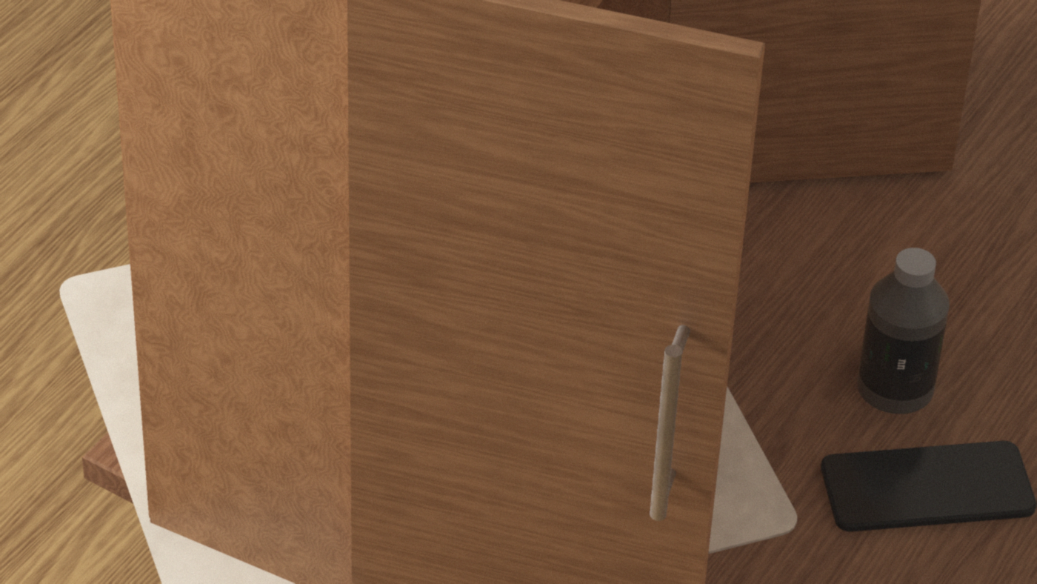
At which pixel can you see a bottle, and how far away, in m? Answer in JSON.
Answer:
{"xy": [904, 336], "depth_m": 2.423}

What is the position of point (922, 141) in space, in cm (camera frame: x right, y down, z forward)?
(33.5, -12.5, 264.9)

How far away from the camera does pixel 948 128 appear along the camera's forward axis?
8.671 ft

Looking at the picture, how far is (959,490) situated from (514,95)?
65.2 centimetres

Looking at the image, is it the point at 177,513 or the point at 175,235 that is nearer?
the point at 175,235

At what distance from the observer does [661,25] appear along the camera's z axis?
186.9 cm

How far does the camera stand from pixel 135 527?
3479 mm

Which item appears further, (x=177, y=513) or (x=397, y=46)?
(x=177, y=513)

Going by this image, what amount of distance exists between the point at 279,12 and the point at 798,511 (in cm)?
66.2

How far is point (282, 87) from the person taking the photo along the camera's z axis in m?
2.003

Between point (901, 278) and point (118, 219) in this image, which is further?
point (118, 219)

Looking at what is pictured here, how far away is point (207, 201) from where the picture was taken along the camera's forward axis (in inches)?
82.99

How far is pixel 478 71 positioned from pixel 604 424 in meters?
0.294

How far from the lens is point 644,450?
210.5 centimetres

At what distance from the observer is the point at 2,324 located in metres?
3.694

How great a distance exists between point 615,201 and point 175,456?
0.494m

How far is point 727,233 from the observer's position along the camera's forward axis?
1953 millimetres

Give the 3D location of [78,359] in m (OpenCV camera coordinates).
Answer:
(-0.503, 0.077, 3.657)
